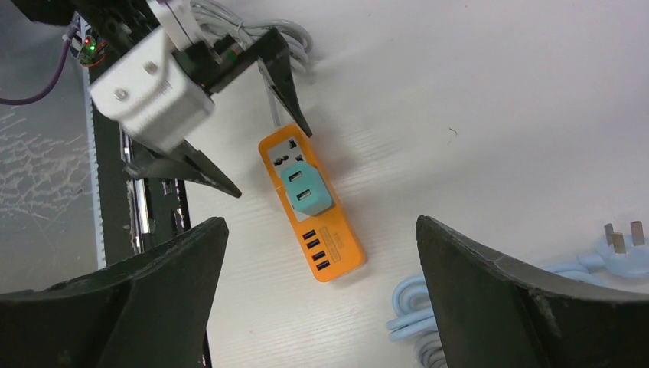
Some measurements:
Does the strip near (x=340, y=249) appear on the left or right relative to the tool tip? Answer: right
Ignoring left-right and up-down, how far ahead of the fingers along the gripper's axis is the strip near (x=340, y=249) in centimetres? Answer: about 6.5 centimetres
